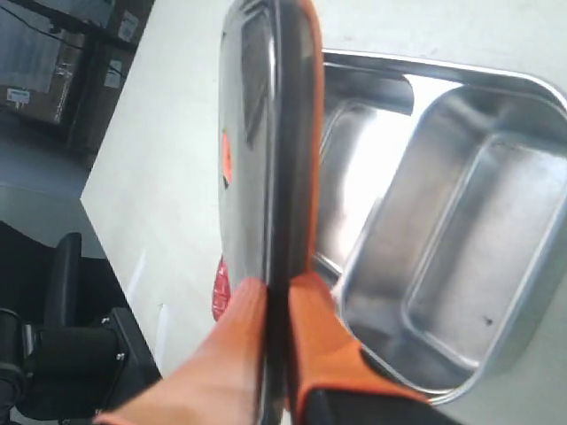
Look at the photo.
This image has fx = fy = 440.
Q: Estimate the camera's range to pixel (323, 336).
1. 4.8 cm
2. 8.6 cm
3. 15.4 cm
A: 2.
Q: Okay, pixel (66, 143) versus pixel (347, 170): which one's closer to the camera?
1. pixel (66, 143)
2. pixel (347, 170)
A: 2.
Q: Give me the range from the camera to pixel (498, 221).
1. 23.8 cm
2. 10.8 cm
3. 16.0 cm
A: 1.
